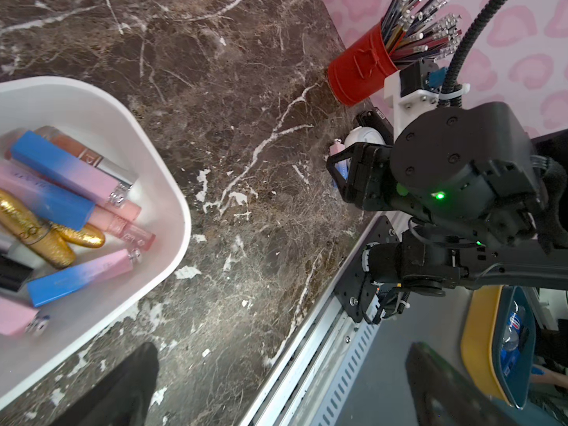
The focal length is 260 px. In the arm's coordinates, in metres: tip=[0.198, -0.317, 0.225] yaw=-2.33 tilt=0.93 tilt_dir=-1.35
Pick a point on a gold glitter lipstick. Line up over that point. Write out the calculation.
Gold glitter lipstick: pixel (89, 237)
Spot straight below the gripper: (152, 308)
Error right in the picture ≈ -0.061 m
Error up in the picture ≈ 0.059 m
Picture right, in the arm's axes = (cos(yaw), sin(yaw)) = (cos(-2.33), sin(-2.33)) = (-0.688, -0.725)
Picture up, in the arm's axes = (-sin(yaw), cos(yaw)) = (0.725, -0.688)
Move = error right × picture right + error up × picture up = -0.061 × (-0.688, -0.725) + 0.059 × (0.725, -0.688) = (0.085, 0.004) m
Goal = tip + move = (0.198, -0.317) + (0.085, 0.004) = (0.283, -0.313) m
Length of the move = √(0.085² + 0.004²) = 0.085 m
Already lined up (within 0.02 m)? 0.085 ≥ 0.02, so no
